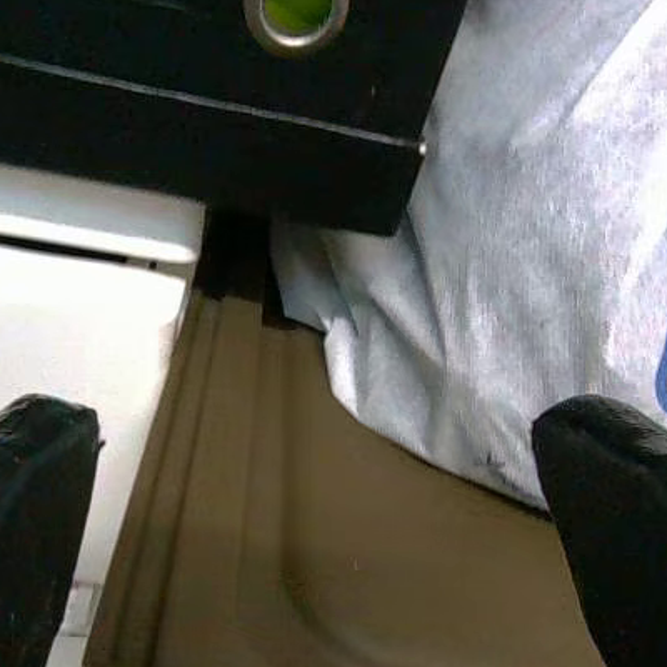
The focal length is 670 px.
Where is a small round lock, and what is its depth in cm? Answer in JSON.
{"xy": [292, 17], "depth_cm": 17.1}
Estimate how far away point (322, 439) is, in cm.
25.1
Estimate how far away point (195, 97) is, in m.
0.18
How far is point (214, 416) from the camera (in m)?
0.22
